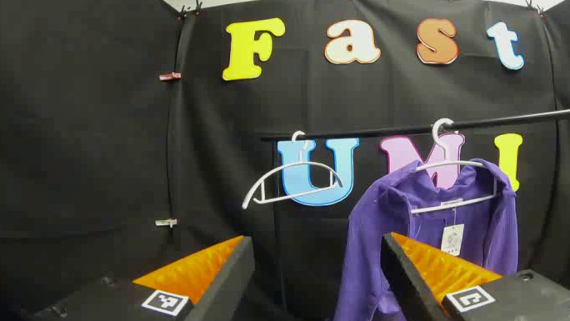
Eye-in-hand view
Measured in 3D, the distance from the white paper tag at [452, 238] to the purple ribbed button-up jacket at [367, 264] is 204 millimeters.
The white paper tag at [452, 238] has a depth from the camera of 460 millimeters.
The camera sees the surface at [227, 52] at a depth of 1085 millimeters.
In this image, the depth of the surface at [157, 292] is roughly 91 millimeters.
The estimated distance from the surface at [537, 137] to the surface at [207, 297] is 1352 millimeters.
